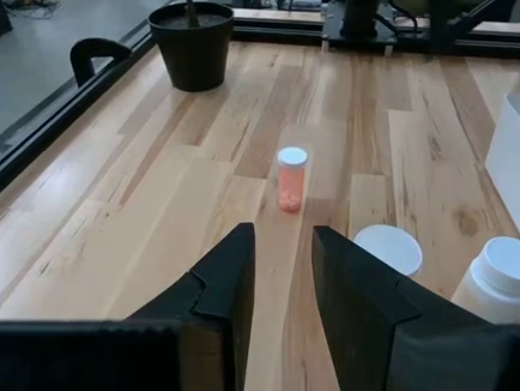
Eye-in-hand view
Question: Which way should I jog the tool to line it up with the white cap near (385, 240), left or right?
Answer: Right

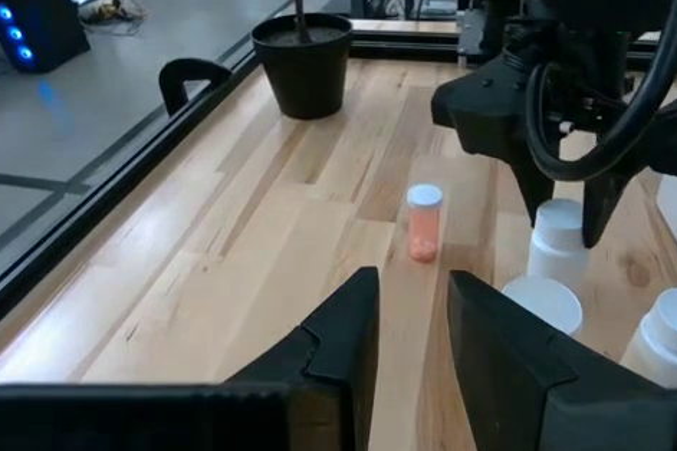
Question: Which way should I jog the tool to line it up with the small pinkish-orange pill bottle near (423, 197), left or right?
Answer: Right

